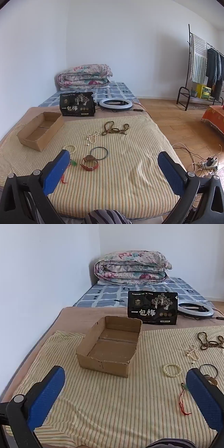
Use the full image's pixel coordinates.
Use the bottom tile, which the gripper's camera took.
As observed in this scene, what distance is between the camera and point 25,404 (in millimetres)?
68

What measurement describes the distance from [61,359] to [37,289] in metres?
0.340

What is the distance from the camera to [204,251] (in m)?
1.417

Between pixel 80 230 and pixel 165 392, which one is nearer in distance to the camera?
pixel 165 392

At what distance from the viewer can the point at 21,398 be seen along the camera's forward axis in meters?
0.071

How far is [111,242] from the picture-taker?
5.138 ft

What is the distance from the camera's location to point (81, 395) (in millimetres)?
381

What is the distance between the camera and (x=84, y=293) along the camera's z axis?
4.021 feet

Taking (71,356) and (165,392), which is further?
(71,356)

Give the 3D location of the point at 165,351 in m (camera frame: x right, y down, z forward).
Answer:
(0.189, 0.059, 0.502)

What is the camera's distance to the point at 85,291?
1.255 m

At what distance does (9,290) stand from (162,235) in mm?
1772

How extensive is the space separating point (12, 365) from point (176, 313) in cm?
72.4

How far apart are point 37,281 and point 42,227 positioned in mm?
276

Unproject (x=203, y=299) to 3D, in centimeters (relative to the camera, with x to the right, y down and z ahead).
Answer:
(71.6, -27.8, 97.3)

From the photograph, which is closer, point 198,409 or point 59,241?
point 198,409

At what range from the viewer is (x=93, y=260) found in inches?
54.68
